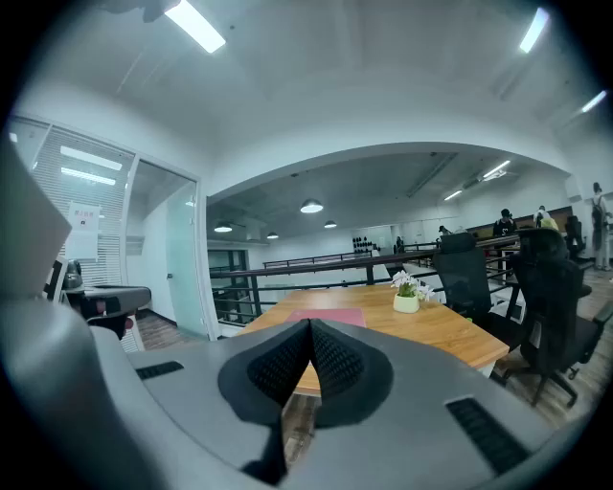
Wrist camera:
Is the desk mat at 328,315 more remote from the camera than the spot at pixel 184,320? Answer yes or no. No.
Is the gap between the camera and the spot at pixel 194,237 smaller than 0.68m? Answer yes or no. No.
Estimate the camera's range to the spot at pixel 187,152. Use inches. 61in or so.
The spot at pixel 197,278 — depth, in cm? 167cm.
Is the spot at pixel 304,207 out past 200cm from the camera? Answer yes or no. Yes.
